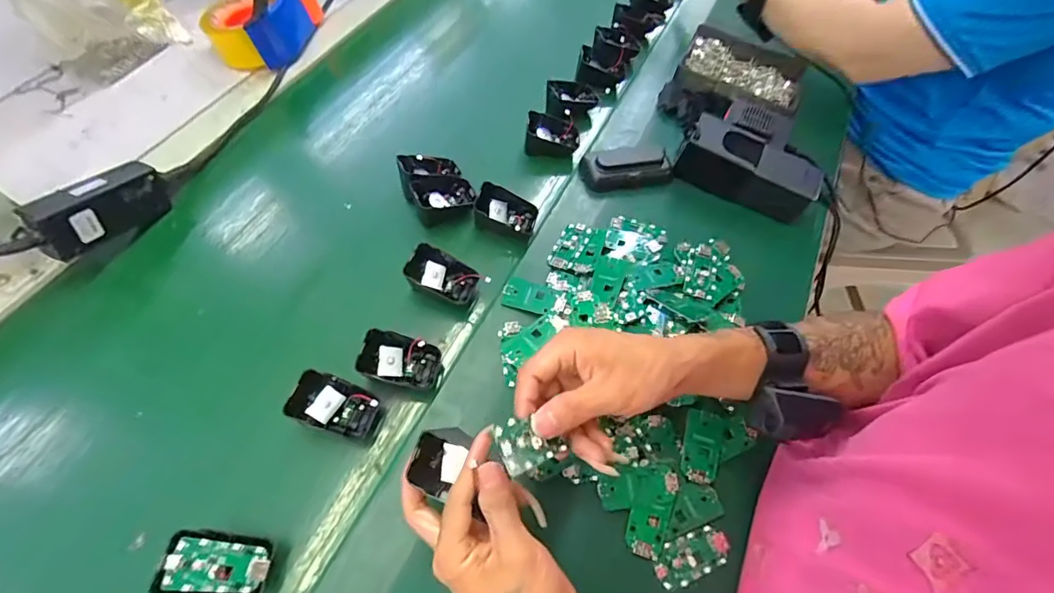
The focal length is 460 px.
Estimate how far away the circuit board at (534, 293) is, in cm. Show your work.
Edges: (503, 289), (554, 304)
Physical size ≈ 5.4 cm
Size in pixels = √((554 - 503)² + (304 - 289)²) = 53 px
Depth = focal length × physical size / size in pixels = 460 × 5.4 / 53 = 46.9 cm
